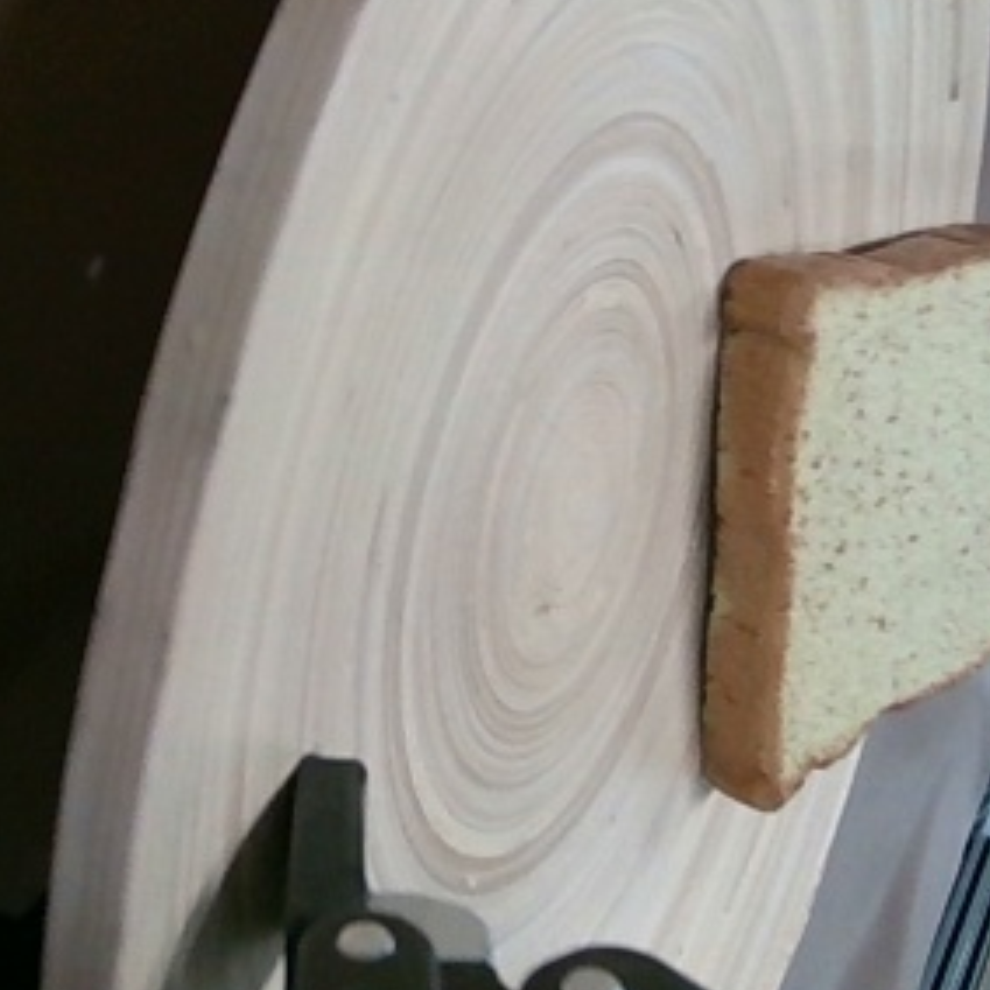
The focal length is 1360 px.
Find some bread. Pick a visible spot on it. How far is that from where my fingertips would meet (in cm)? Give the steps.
Where the fingertips would meet: pixel (240, 839), depth ≈ 16.4 cm
Bread: pixel (911, 383), depth ≈ 28.0 cm
Forward = object depth - fingertip depth = 28.0 - 16.4 = 11.6 cm
Right of the fingertips ≈ 13.2 cm
Down from the fingertips ≈ -5.1 cm
Distance = √(forward² + right² + down²) = √(11.6² + 13.2² + (-5.1)²) = 18.3 cm
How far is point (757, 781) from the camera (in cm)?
27.9
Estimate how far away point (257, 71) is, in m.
0.097
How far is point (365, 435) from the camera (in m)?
0.156
